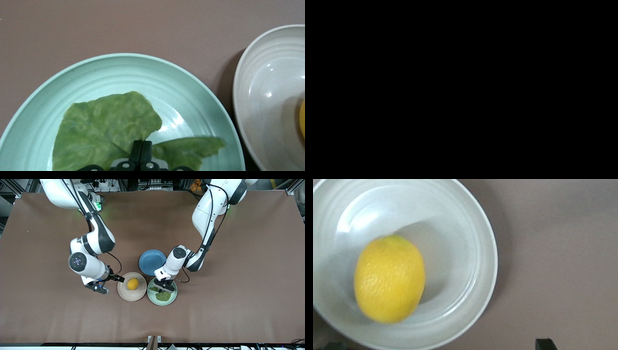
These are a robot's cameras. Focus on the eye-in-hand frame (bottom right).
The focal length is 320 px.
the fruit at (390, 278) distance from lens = 26.9 cm
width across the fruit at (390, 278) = 6.1 cm
